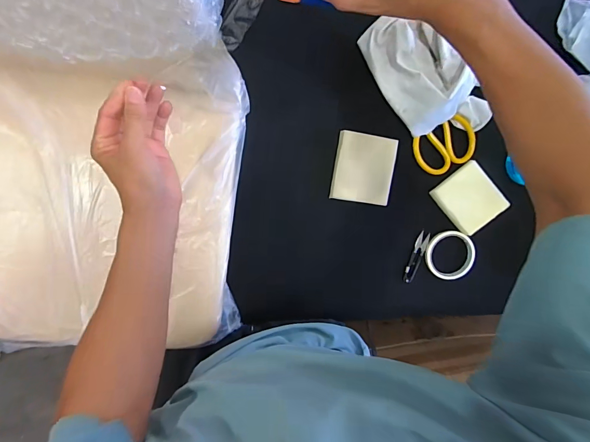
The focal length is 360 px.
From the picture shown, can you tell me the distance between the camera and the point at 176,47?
35.1cm

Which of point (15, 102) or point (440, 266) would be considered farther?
point (440, 266)

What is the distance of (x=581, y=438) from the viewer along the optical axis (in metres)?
0.197

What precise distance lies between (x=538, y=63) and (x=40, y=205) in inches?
26.09

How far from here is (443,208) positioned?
66.0cm

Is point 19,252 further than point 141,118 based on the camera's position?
Yes

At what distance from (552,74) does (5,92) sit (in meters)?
0.667

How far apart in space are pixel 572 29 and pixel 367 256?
0.540m

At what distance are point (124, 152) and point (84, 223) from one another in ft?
0.805

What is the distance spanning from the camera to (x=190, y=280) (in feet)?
1.919

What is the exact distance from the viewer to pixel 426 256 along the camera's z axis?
0.666 metres

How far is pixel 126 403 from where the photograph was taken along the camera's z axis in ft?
1.223

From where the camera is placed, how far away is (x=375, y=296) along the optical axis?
2.228ft

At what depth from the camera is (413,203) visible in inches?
26.04

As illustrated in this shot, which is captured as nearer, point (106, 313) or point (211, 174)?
point (106, 313)

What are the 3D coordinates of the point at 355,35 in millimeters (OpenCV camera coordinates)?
(104, -318, 611)

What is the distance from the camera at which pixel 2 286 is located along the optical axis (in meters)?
0.577

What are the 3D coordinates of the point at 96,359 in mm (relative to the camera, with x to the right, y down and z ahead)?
(-202, 142, 377)

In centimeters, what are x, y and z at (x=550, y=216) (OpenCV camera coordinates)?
(22.4, -0.4, 30.7)

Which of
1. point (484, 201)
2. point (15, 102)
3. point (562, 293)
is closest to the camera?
point (562, 293)

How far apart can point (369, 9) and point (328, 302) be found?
49.6cm

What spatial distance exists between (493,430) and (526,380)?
0.152 feet

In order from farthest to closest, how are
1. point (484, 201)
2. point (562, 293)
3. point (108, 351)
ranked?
1. point (484, 201)
2. point (108, 351)
3. point (562, 293)
